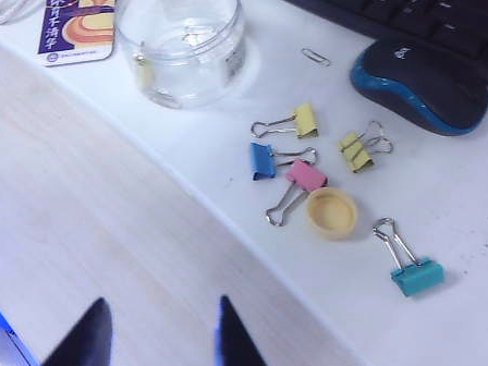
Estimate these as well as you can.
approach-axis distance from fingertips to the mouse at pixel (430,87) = 245 mm
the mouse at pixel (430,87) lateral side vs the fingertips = Right
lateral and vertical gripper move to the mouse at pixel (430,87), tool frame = 155 mm to the right / 86 mm down
